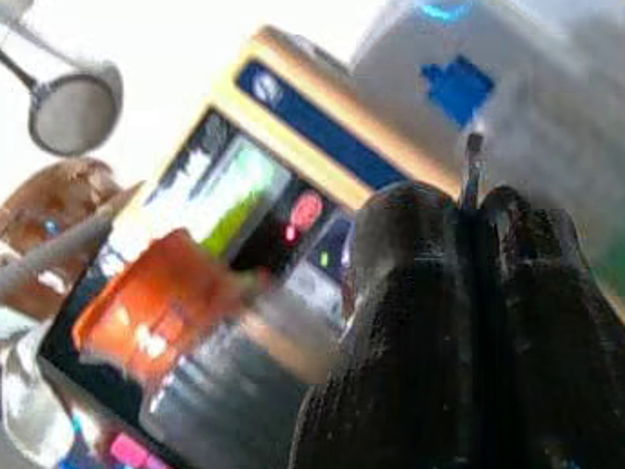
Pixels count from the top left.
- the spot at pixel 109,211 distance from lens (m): 0.421
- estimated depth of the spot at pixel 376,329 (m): 0.068
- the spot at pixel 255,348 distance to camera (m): 0.353
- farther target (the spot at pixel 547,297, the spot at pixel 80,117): spot at pixel 80,117
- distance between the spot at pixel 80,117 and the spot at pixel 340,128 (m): 0.288
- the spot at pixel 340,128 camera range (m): 0.373
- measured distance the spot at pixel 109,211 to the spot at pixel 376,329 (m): 0.372
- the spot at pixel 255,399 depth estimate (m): 0.351
